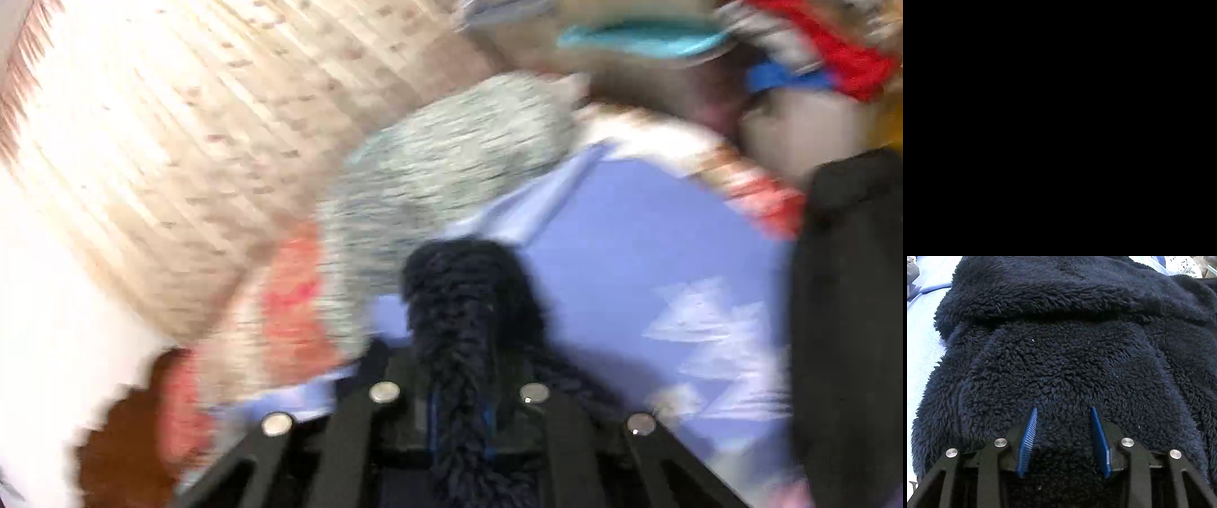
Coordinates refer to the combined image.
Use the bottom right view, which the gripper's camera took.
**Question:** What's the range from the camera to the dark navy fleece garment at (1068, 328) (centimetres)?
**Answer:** roughly 13.4 centimeters

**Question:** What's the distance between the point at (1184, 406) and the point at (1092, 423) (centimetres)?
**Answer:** roughly 8.0 centimeters

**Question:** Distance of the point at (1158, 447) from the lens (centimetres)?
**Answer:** roughly 9.0 centimeters

